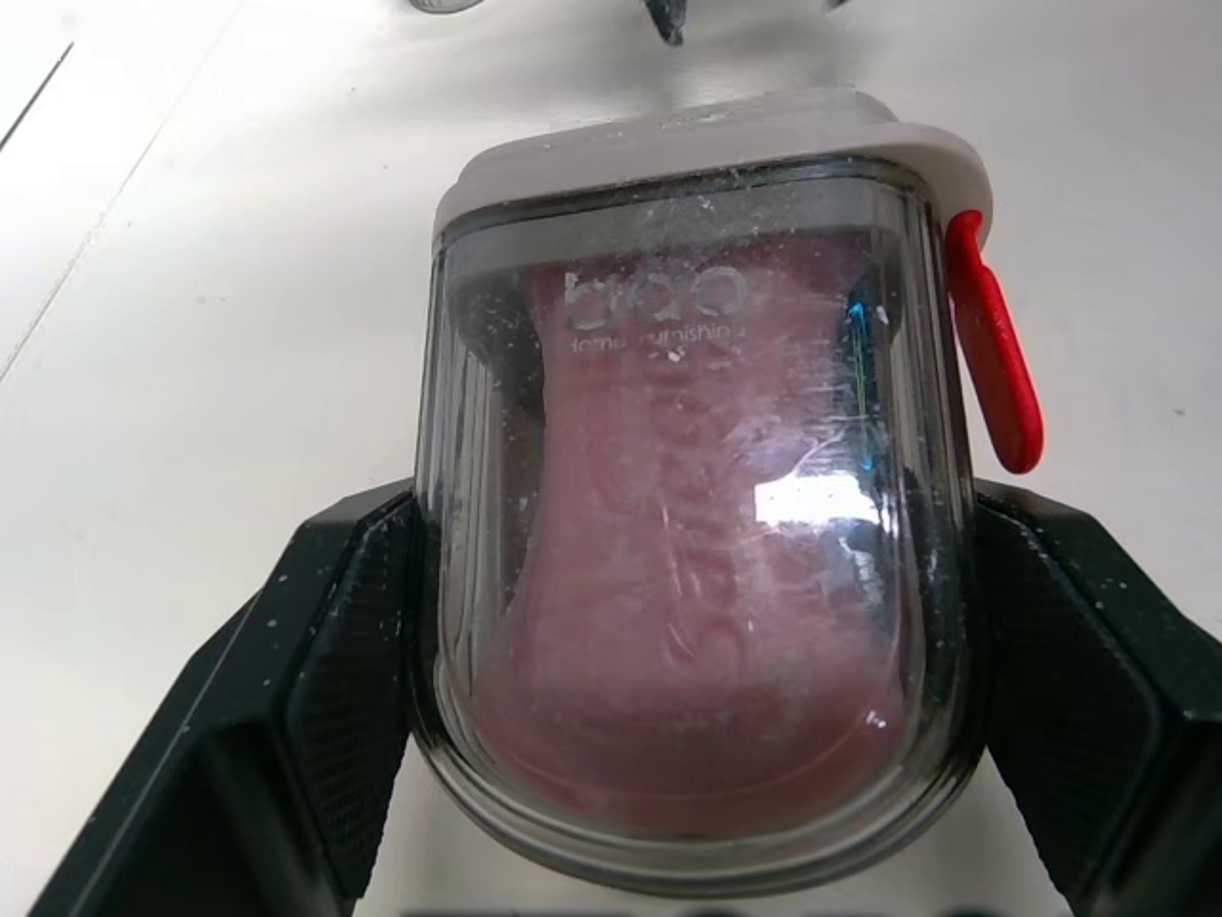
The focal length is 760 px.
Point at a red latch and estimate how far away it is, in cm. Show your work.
Position in the image: (993, 365)
Edges: (953, 221), (1030, 471)
Size in pixels = √((1030 − 953)² + (471 − 221)²) = 262 px
Real size ≈ 3.2 cm
Depth = focal length × real size ÷ size in pixels = 760 × 3.2 ÷ 262 = 9.3 cm
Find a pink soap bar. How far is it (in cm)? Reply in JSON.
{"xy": [688, 575], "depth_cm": 7.3}
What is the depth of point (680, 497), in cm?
7.7
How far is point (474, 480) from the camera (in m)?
0.085
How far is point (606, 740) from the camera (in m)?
0.070
